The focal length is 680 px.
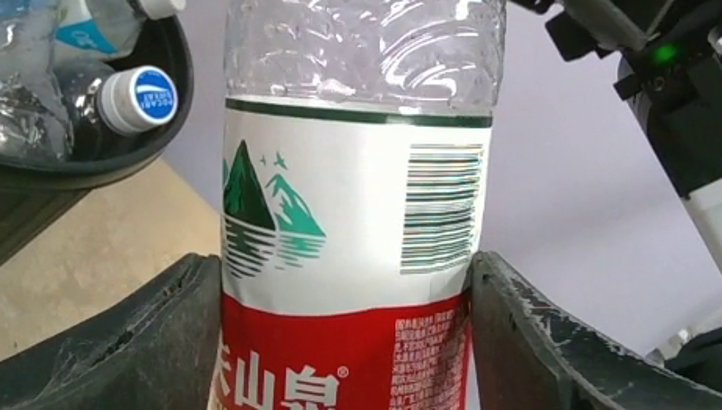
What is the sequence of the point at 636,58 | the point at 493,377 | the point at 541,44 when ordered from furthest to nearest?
the point at 541,44
the point at 636,58
the point at 493,377

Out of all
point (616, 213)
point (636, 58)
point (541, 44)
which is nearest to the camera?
point (636, 58)

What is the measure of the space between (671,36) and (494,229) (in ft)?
1.558

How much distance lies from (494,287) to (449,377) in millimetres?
28

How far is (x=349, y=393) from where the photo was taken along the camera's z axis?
5.01 inches

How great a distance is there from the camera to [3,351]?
0.511 meters

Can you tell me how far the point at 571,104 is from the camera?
2.236 ft

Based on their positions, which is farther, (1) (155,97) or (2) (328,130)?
(1) (155,97)

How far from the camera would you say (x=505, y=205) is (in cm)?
75.4

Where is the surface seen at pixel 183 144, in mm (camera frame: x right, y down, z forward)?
(-207, -72, 794)

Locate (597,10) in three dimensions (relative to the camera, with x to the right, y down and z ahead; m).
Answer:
(0.068, -0.056, 0.188)

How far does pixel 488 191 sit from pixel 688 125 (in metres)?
0.438

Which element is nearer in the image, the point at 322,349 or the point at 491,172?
the point at 322,349

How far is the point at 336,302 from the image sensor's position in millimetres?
124

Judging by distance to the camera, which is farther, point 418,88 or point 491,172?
point 491,172

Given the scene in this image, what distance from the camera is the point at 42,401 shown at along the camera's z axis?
0.073 metres

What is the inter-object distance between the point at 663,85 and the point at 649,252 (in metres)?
0.493

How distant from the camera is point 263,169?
12.6 centimetres

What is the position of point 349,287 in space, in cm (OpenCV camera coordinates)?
(-0.2, 1.5, 12.4)

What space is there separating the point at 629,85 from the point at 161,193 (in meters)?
0.531

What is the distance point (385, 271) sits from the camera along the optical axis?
0.125 m

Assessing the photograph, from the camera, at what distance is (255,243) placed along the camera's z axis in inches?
5.08

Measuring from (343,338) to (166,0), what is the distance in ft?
0.977
